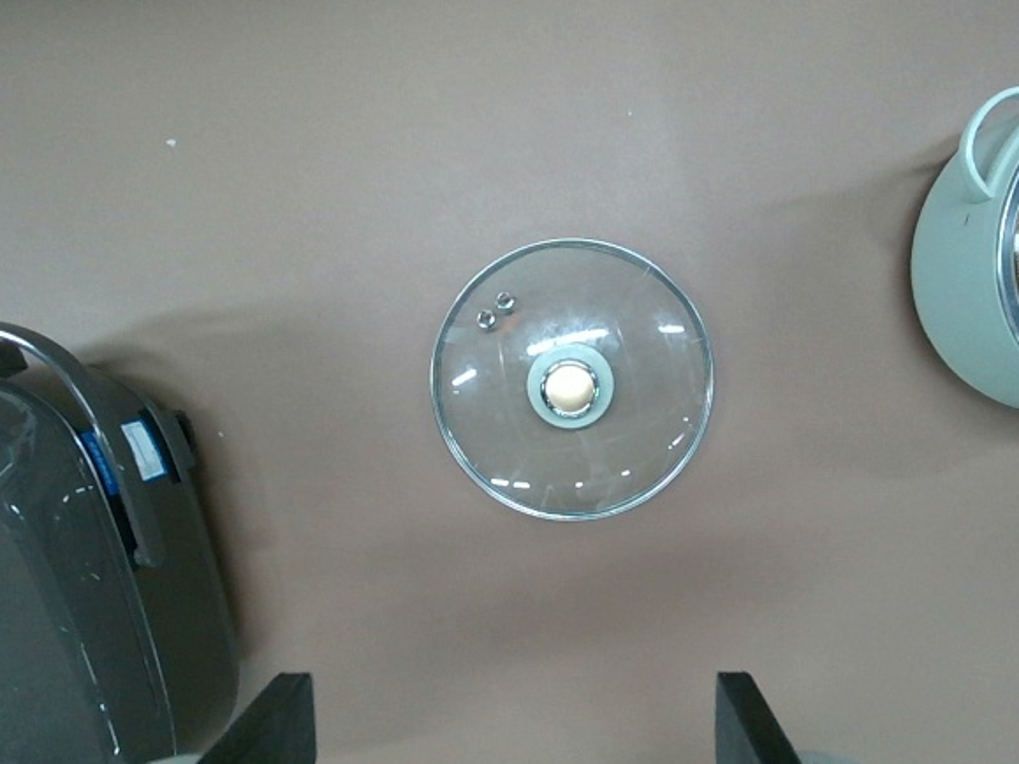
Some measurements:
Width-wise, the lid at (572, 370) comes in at 23.9 centimetres.
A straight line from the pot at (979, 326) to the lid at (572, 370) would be 30.2 centimetres long.
